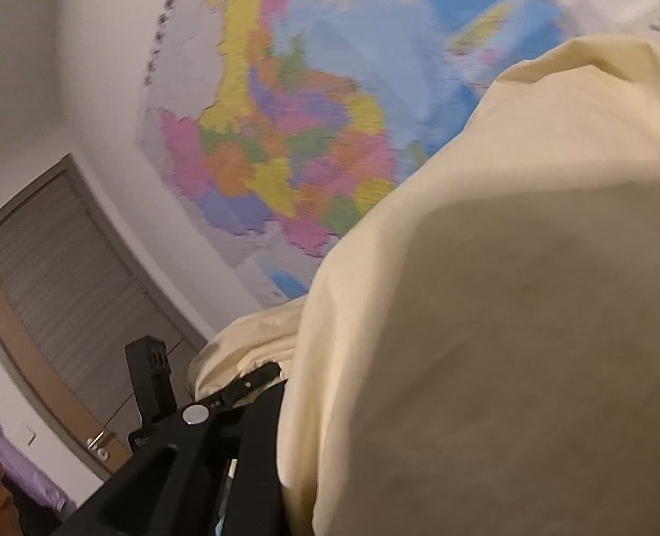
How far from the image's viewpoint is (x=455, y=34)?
23.7cm

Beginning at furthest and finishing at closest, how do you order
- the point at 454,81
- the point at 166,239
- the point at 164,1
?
the point at 166,239 > the point at 164,1 > the point at 454,81

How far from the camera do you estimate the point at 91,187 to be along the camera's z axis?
1.198m

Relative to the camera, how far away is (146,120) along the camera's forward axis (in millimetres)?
626

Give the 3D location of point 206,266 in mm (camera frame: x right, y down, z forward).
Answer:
(-365, 0, 940)

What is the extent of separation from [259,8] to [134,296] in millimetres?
1286

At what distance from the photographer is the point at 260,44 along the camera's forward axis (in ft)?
1.171

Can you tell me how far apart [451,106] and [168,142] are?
598 mm

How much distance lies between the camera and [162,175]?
74.2 centimetres

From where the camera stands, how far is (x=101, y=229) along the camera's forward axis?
1.216 meters

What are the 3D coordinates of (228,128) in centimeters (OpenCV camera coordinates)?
(-17.3, -22.4, 49.7)

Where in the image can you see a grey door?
(61, 281)

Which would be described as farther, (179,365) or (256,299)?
(179,365)

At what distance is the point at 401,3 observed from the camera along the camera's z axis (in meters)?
0.241

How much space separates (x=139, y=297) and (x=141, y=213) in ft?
1.424

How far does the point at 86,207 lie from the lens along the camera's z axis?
1179 mm

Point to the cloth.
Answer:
(558, 323)

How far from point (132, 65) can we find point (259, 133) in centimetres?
40.0

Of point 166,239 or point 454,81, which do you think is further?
point 166,239
